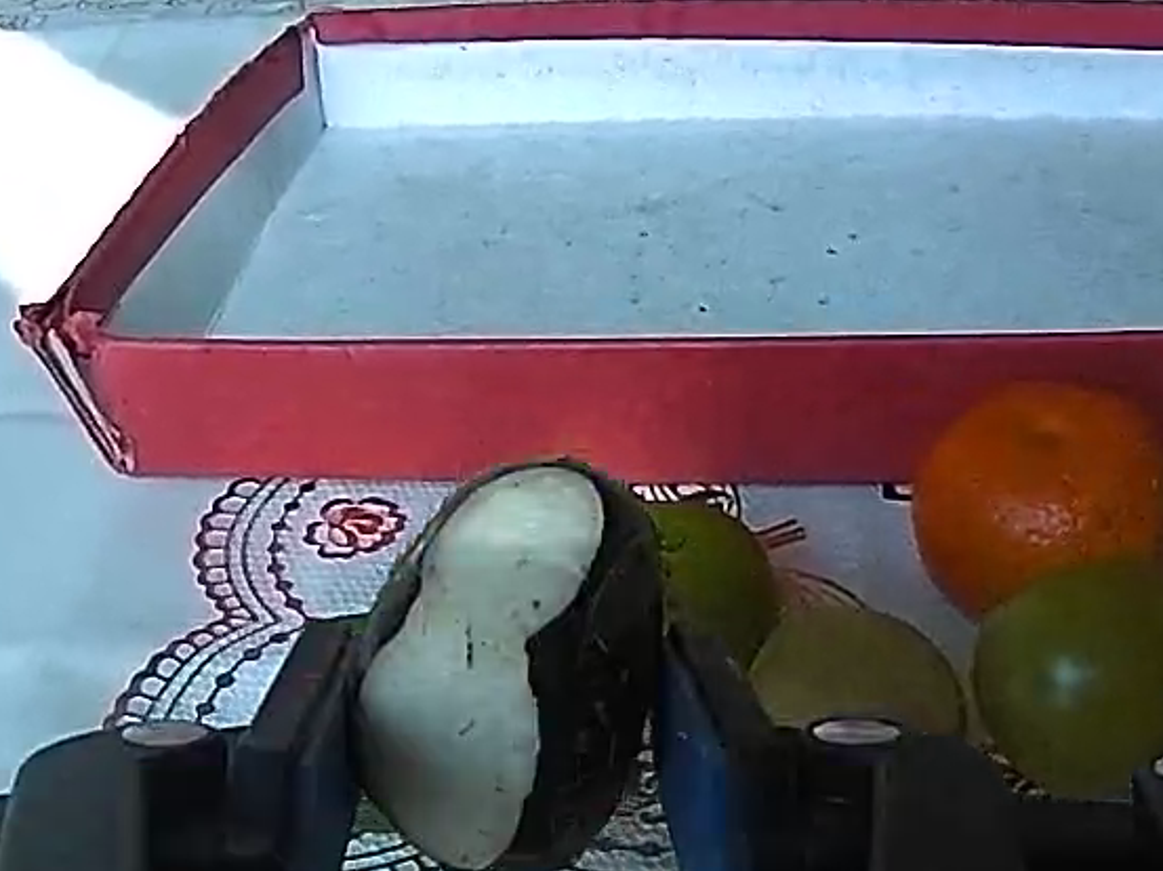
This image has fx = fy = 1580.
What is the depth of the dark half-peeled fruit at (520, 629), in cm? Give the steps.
Actual size ~ 3.8 cm
Endpoints: (443, 863), (576, 463)
Size in the image = sqrt((576 - 443)**2 + (863 - 463)**2) = 422 px
Distance from the camera = focal length * actual size / size in the image = 1580 * 3.8 / 422 = 14.2 cm
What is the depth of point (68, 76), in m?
0.514
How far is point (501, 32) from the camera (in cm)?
43.1
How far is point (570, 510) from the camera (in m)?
0.142
